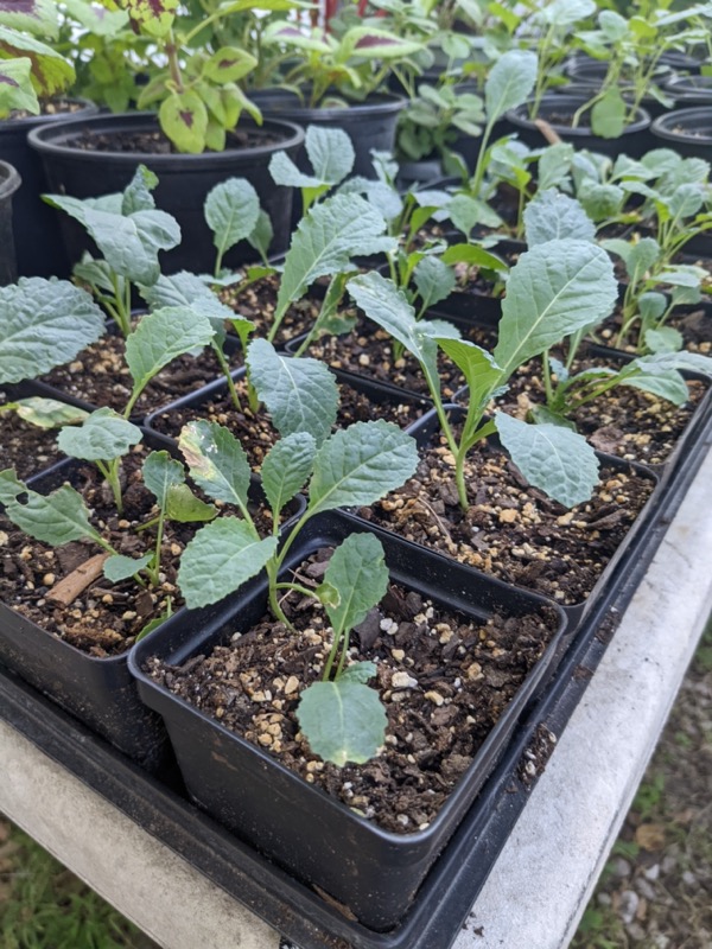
Prompt: width check, the square black plastic pot near 297,802 vs 20 centimetres: is it wider
Response: Nope.

Prompt: What's the range from the camera to the square black plastic pot near 297,802?
Response: About 31.8 centimetres.

